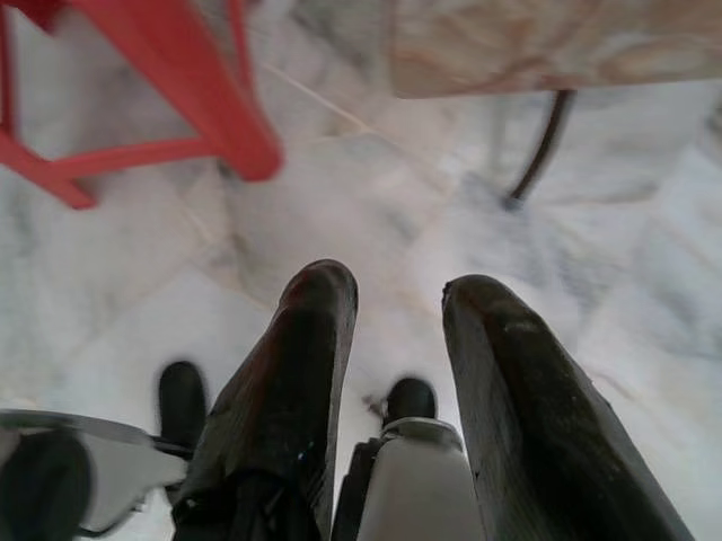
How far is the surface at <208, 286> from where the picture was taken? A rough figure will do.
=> About 66 centimetres.
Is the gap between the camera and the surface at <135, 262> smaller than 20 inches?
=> no
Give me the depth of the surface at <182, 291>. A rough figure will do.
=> Somewhere near 66 centimetres.
